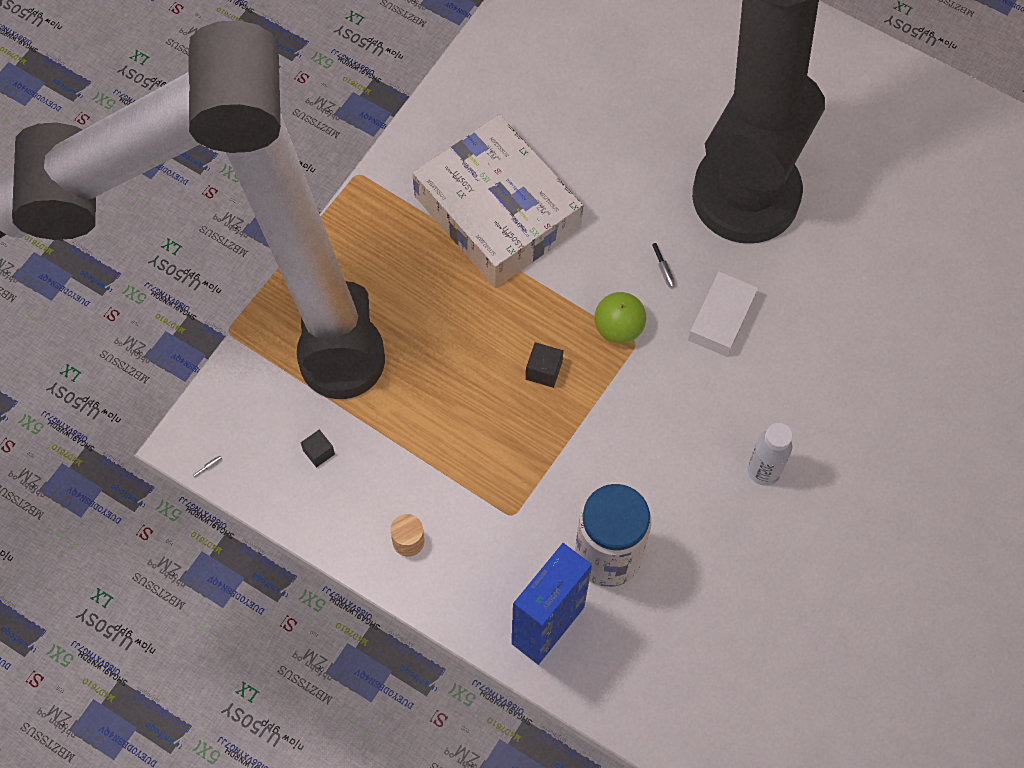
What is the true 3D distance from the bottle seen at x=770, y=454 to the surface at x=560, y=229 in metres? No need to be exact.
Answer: 0.4
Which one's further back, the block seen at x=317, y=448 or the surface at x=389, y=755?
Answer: surface at x=389, y=755
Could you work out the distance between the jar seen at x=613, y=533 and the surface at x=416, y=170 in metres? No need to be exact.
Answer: 0.6
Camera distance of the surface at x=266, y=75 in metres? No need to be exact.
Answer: 1.5
